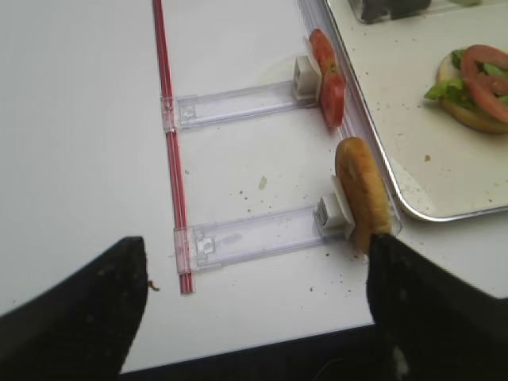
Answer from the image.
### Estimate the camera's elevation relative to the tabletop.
approx. 32.4 centimeters

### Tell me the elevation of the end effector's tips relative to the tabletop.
approx. 20.3 centimeters

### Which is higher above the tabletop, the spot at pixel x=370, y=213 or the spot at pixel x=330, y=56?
the spot at pixel x=370, y=213

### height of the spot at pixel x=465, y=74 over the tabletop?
approx. 3.6 centimeters

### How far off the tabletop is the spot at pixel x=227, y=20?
approx. 0.0 centimeters

